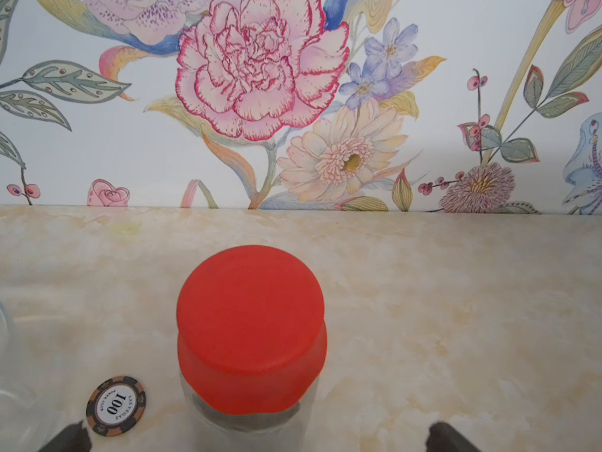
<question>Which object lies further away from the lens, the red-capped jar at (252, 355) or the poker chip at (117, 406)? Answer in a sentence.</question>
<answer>Comparing the red-capped jar at (252, 355) with the poker chip at (117, 406), the object at greater depth is the poker chip.</answer>
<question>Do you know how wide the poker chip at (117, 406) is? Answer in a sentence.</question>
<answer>A grasp on the poker chip at (117, 406) requires a jaw opening of about 3.9 cm.</answer>
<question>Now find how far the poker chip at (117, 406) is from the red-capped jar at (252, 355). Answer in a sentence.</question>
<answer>The red-capped jar at (252, 355) and the poker chip at (117, 406) are 16.3 cm apart.</answer>
